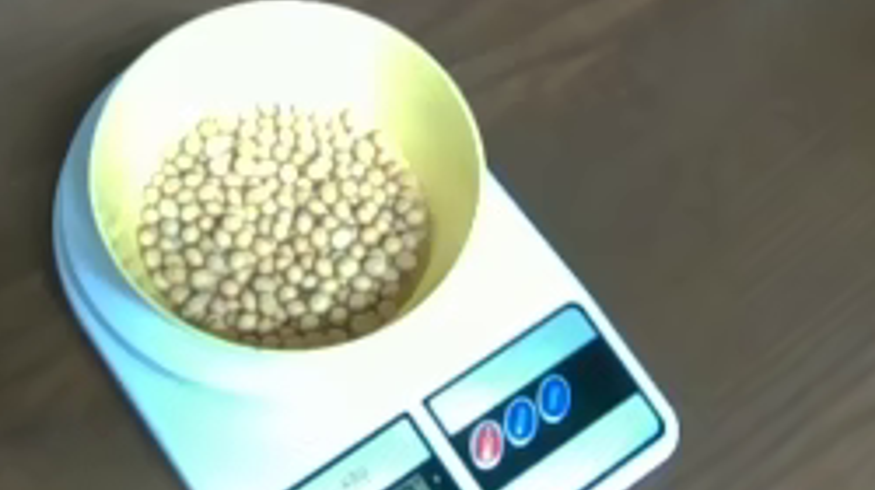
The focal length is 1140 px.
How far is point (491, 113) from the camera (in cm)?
45.4
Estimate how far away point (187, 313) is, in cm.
36.0
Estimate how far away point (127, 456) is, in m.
0.393
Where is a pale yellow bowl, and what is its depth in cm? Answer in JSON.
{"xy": [264, 54], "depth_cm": 37.8}
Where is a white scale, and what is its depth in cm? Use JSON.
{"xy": [397, 488], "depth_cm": 37.4}
